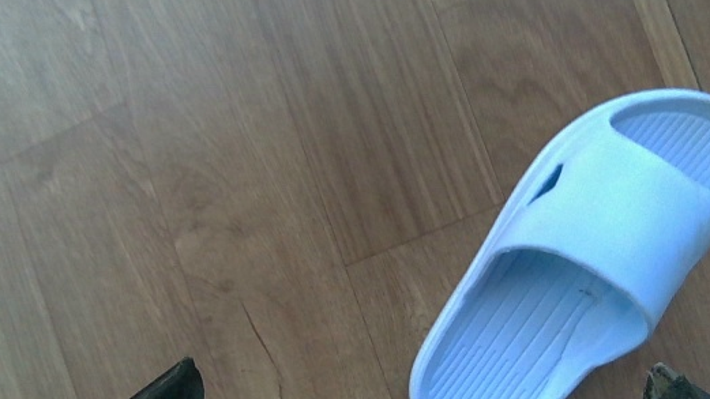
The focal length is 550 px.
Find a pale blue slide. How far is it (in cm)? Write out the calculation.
Location: (628, 196)
Opposite edges: (500, 213), (656, 323)
Size in the image = √((656 - 500)² + (323 - 213)²) = 191 px
Actual size ≈ 9.9 cm
Depth = focal length × actual size / size in the image = 550 × 9.9 / 191 = 28.5 cm
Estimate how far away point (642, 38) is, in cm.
30.9
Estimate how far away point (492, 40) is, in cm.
32.3
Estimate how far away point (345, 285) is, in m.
0.342
